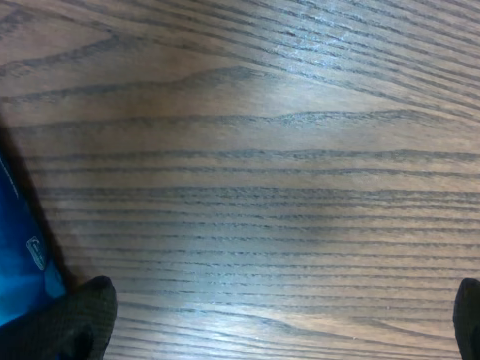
| end effector lateral offset to the blue Oreo pack at pixel x=11, y=283 | 0.103 m to the left |
| forward reach from fingertips to the blue Oreo pack at pixel x=11, y=283 | 0.023 m |
